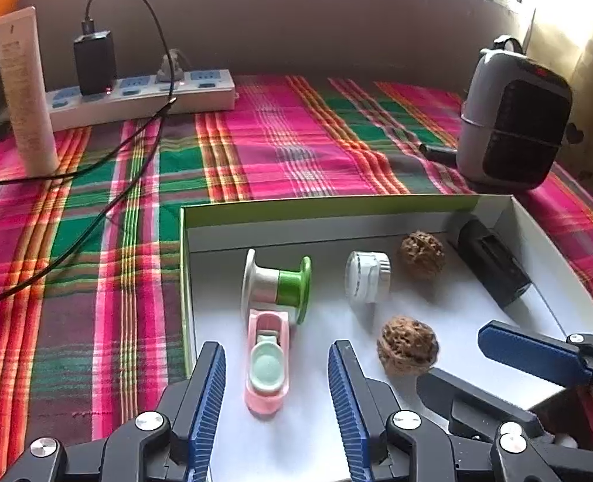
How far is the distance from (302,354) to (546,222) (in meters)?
0.289

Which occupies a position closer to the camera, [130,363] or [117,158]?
[130,363]

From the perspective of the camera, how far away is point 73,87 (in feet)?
1.125

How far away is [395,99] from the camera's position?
0.471 metres

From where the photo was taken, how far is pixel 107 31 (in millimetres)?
306

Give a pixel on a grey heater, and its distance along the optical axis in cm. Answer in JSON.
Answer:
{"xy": [514, 119], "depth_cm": 26.6}

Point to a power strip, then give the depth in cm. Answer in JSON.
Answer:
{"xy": [142, 96], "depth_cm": 32.9}

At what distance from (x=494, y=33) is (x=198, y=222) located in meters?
0.716

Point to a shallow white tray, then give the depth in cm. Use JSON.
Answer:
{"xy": [541, 242], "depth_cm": 22.0}

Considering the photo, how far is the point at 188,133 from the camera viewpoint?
12.49 inches

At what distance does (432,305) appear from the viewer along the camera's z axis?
204mm

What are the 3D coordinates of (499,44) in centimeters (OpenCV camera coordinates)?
(20.4, -19.7, 28.0)

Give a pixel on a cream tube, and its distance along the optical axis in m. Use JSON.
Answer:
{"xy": [24, 90], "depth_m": 0.203}

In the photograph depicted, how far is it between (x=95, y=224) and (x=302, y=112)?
0.842ft

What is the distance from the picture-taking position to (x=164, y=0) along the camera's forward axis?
1.370ft

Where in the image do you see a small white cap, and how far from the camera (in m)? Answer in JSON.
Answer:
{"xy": [367, 276], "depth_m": 0.182}

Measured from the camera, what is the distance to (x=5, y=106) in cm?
36.9

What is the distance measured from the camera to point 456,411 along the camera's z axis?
0.107 metres

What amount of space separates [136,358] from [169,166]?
0.169 metres

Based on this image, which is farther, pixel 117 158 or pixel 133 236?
pixel 117 158

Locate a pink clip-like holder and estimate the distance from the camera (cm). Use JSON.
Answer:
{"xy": [269, 366], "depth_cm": 13.9}

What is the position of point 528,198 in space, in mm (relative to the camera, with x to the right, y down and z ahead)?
(247, -48, 326)

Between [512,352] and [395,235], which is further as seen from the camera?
[395,235]
